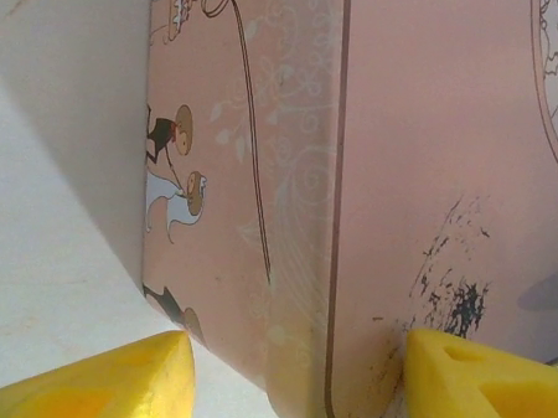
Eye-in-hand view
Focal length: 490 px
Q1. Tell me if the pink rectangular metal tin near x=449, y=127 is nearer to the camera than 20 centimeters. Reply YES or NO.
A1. YES.

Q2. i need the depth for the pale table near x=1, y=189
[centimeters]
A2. I'd estimate 12.5 centimeters.

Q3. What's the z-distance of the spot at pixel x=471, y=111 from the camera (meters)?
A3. 0.102 meters or so.

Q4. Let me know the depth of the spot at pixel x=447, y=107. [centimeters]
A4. 9.7 centimeters from the camera.

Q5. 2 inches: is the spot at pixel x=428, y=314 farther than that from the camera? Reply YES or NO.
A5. YES.

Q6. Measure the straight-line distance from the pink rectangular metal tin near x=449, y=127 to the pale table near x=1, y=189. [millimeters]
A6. Looks like 109 millimeters.

